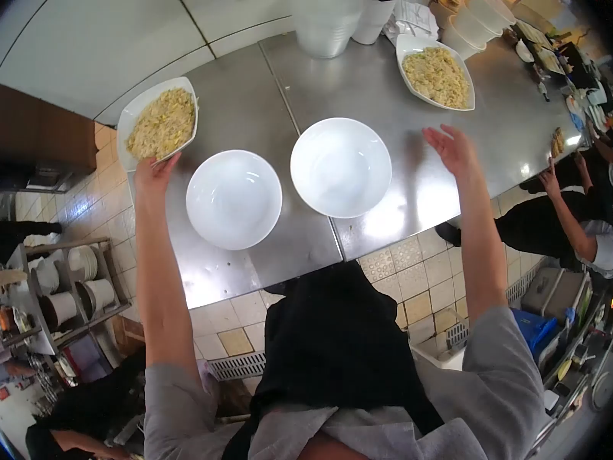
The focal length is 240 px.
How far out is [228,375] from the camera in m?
1.36

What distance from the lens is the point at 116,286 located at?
123.8 centimetres

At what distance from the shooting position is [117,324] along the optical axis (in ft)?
4.28

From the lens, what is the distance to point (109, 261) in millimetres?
1237

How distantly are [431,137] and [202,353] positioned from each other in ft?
5.52

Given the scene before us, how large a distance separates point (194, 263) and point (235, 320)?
0.96 meters

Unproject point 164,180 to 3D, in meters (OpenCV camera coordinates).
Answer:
(-0.282, -0.100, 0.402)

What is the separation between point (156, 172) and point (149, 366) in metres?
0.37

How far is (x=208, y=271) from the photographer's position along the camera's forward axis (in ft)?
1.67

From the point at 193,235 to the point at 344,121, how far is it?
1.345ft

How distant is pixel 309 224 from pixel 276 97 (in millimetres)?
306

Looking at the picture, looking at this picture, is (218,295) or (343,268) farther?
(343,268)

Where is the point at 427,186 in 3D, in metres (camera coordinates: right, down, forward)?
(0.294, -0.103, 0.512)

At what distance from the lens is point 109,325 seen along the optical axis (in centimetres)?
129.6

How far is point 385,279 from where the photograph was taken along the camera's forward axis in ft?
4.41

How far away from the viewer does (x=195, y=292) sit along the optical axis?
51.1 centimetres

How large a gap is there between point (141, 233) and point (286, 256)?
0.30 meters

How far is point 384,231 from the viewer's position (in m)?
1.08

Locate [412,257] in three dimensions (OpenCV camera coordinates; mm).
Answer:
(647, 168, 1323)
